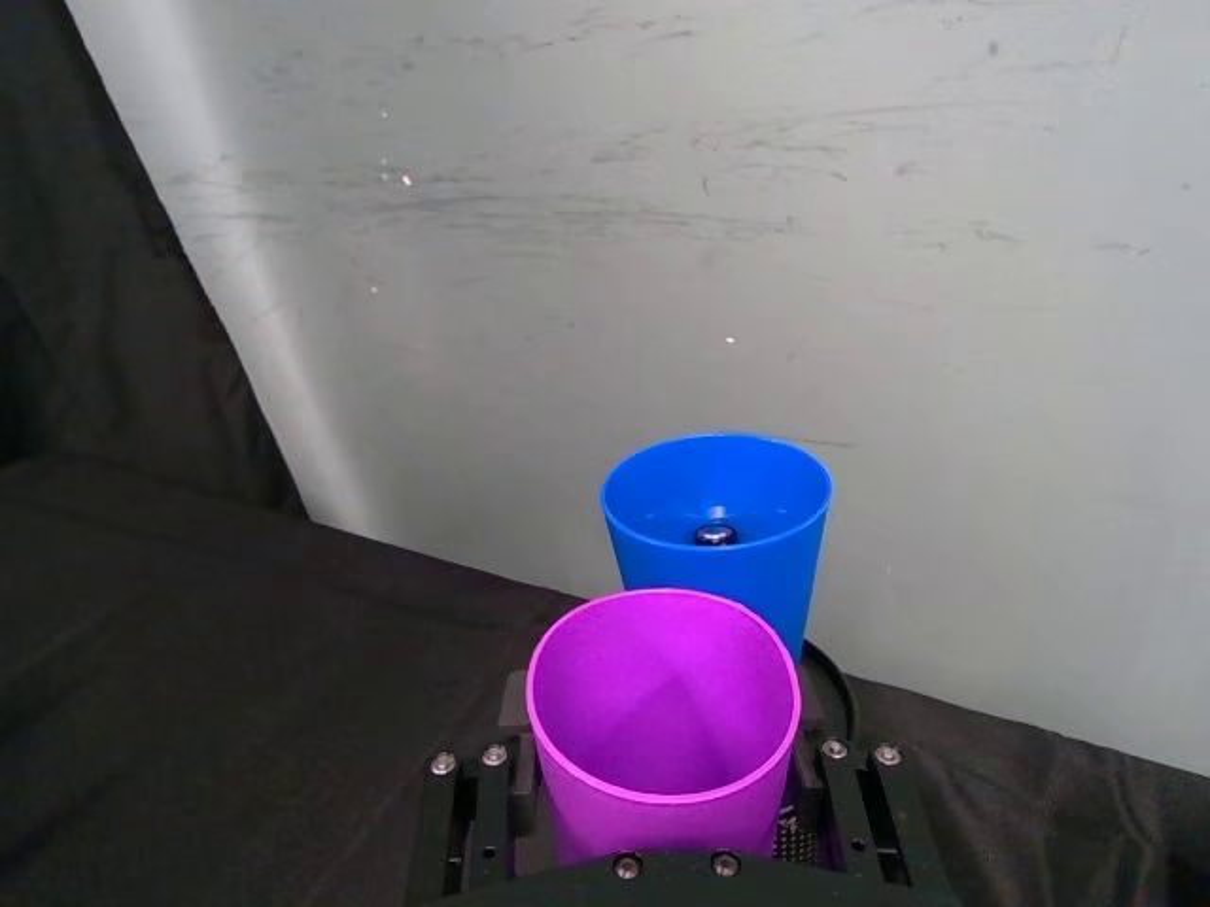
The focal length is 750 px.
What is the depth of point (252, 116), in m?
0.76
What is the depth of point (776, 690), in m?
0.13
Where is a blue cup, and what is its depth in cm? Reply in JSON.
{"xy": [721, 514], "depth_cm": 23.8}
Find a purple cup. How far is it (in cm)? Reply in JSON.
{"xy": [662, 690], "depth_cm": 14.8}
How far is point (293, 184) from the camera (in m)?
0.79
